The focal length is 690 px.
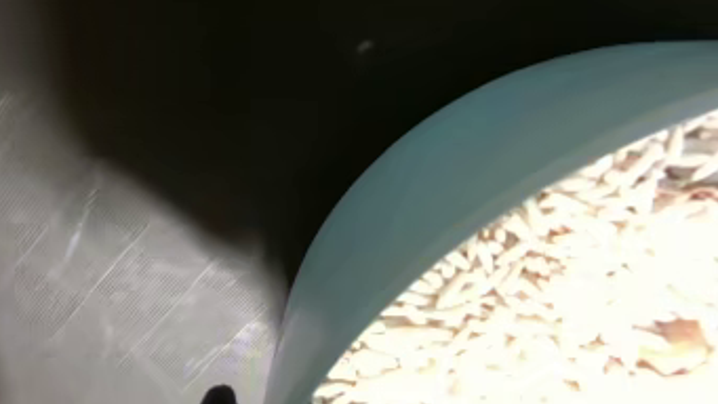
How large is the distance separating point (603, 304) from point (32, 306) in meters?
0.093

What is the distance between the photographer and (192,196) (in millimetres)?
105

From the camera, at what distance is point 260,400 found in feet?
0.393

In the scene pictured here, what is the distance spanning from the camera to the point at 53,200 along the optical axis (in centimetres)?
10.1

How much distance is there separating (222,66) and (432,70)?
0.100 ft

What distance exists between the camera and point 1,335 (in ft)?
0.363

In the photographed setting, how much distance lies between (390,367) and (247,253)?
0.096ft

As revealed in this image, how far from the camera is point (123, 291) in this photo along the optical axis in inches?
4.35

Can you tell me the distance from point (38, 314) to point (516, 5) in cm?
9.0

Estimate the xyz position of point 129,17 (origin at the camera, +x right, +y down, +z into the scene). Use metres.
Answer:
(-0.032, -0.026, 0.091)

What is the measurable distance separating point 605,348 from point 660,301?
0.036ft

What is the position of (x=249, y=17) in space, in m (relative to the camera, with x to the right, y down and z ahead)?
(-0.015, -0.026, 0.094)

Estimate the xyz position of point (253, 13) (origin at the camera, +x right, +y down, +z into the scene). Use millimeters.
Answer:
(-15, -26, 94)

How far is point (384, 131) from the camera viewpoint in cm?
10.6

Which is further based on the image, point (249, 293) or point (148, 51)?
point (249, 293)

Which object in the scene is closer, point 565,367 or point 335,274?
point 335,274

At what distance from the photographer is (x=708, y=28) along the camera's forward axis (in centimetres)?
10.7

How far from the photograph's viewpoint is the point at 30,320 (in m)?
0.110

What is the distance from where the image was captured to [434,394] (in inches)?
4.60

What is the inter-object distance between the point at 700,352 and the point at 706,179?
1.25 inches
